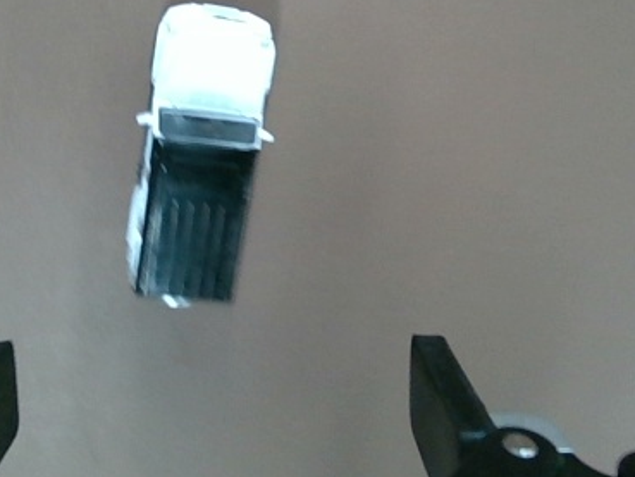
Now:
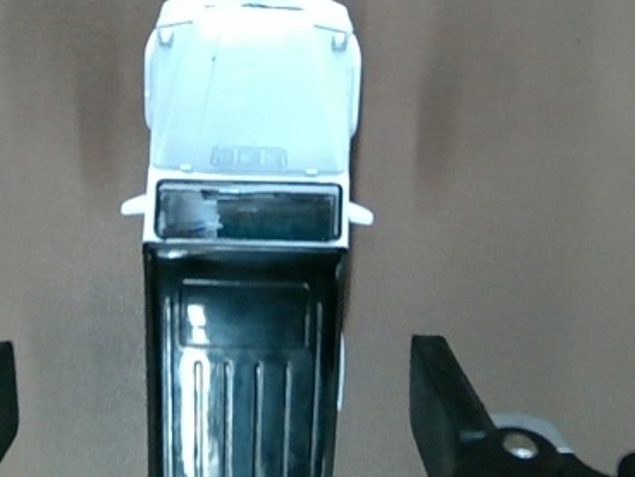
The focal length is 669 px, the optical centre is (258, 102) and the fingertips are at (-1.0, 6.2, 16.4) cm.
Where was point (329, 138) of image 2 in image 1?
[254, 94]
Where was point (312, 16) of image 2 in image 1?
[251, 26]
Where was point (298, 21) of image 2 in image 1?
[243, 28]
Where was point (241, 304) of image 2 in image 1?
[199, 172]
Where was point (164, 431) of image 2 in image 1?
[154, 236]
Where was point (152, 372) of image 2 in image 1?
[148, 205]
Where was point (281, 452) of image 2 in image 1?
[211, 256]
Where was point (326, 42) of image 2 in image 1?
[257, 41]
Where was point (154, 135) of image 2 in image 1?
[163, 81]
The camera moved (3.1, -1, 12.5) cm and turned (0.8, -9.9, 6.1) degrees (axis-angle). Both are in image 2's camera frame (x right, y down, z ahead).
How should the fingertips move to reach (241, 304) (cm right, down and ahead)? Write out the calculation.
In image 1: (199, 172)
Lens distortion: small
With the camera's turn undone = (199, 172) rotated by (-0.8, 9.9, -6.1) degrees = (323, 181)
Disparity in y = 181 - 304 = -123 px
Pixels from centre = 181 - 102 = 79 px
Depth = (focal length * move down - pixels from centre * move ahead) / disparity = (669 * (-1) - 79 * 12.5) / (-123) = (-669 - 987.5) / (-123) = -1656.5 / (-123) = 13.5 cm
Right of the camera = (x - centre x) * depth / focal length = (241 - 258) * 13.5 / 669 = -0.3 cm
Down from the camera = (y - centre y) * depth / focal length = (304 - 102) * 13.5 / 669 = 4.1 cm
Offset = (right, down, depth) - fingertips = (-0.3, 4.1, 13.5) - (-1.0, 6.2, 16.4) = (0.7, -2.1, -2.9) cm
Between the fingers? no
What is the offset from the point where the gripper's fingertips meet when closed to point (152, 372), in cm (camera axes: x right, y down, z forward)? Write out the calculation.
In image 1: (148, 205)
Lens distortion: small
With the camera's turn undone = (148, 205) rotated by (-0.8, 9.9, -6.1) degrees = (276, 218)
Disparity in y = 218 - 372 = -154 px
Pixels from centre = 218 - 102 = 116 px
Depth = (focal length * move down - pixels from centre * move ahead) / disparity = (669 * (-1) - 116 * 12.5) / (-154) = (-669 - 1450) / (-154) = -2119 / (-154) = 13.8 cm
Right of the camera = (x - centre x) * depth / focal length = (152 - 258) * 13.8 / 669 = -2.2 cm
Down from the camera = (y - centre y) * depth / focal length = (372 - 102) * 13.8 / 669 = 5.6 cm
Offset = (right, down, depth) - fingertips = (-2.2, 5.6, 13.8) - (-1.0, 6.2, 16.4) = (-1.2, -0.6, -2.6) cm
Between the fingers? maybe
